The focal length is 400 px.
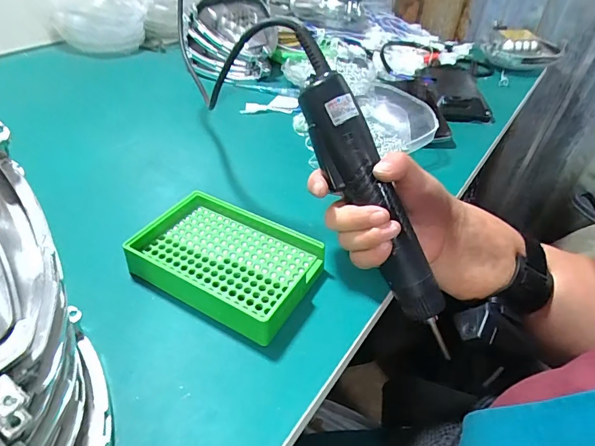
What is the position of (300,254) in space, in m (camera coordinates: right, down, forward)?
(0.002, 0.026, 0.332)

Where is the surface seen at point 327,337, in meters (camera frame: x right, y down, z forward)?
(0.022, 0.084, 0.292)

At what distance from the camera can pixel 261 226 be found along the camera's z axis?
1.165 feet

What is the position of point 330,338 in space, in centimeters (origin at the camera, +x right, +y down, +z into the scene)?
(2.4, 8.5, 29.2)

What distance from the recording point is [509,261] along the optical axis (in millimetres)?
333

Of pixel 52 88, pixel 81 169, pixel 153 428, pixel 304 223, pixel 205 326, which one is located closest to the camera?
pixel 153 428

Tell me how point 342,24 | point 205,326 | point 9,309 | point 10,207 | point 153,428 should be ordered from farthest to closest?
1. point 342,24
2. point 205,326
3. point 153,428
4. point 10,207
5. point 9,309

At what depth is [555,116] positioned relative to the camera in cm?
88.5

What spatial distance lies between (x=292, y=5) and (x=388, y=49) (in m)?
0.208

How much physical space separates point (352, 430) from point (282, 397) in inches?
9.30

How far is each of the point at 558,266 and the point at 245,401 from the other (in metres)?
0.281

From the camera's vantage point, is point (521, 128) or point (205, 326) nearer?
point (205, 326)

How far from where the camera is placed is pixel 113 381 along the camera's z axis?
25.6 cm

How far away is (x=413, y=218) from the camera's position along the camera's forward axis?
319 mm

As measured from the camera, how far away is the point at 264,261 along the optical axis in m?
0.324

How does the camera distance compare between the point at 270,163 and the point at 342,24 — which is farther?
the point at 342,24

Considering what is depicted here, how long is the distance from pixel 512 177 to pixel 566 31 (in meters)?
0.325

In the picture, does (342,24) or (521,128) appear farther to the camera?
(521,128)

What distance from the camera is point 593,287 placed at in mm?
331

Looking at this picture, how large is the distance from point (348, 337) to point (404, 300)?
0.054m

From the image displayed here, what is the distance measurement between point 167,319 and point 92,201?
21.0 centimetres

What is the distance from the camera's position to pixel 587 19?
75.5 centimetres

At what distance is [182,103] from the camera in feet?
1.801
